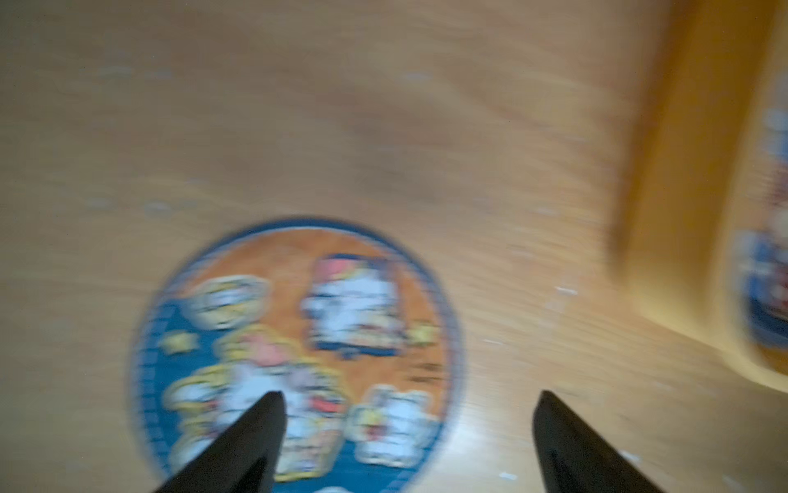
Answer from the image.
With respect to the gripper tips, the lateral displacement of the coaster at [305, 309] is 53 millimetres to the left.
In the gripper's forward direction, the gap from the tips to the coaster at [305, 309] measures 64 millimetres.
